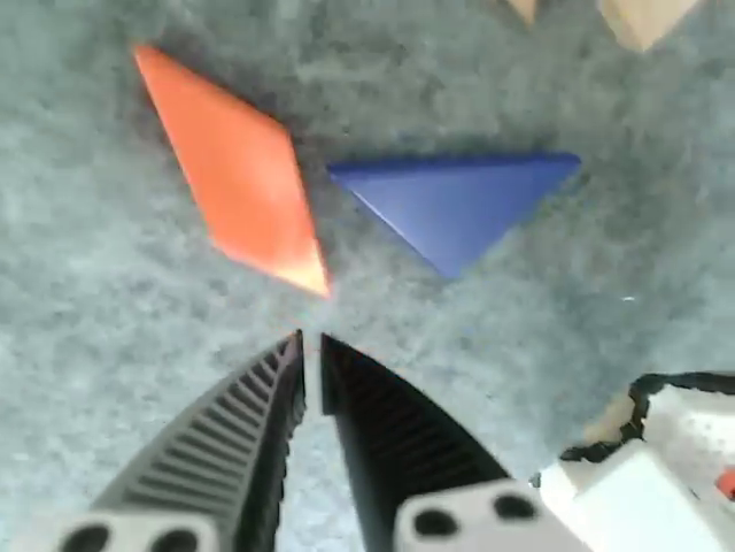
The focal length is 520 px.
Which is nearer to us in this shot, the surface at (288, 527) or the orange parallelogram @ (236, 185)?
The orange parallelogram @ (236, 185)
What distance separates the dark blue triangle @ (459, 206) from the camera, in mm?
Roughly 139 mm
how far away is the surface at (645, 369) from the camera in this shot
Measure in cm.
Roughly 20.5 cm
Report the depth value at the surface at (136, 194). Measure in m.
Roughly 0.127 m
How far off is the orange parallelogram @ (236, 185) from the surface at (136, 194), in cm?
Roughly 2.5 cm
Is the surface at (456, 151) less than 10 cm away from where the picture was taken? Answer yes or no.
No
